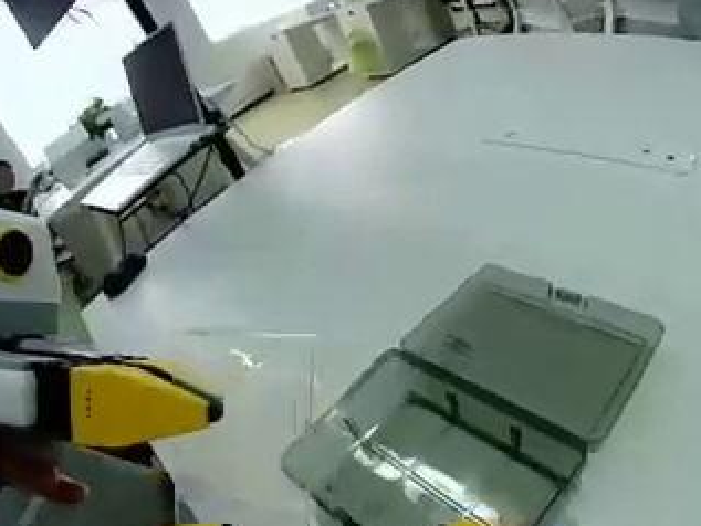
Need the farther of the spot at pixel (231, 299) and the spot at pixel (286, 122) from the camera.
the spot at pixel (286, 122)
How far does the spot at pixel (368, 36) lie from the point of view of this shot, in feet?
approx. 13ft
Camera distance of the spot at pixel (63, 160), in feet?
approx. 7ft
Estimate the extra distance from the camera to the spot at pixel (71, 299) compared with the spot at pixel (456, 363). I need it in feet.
approx. 8ft
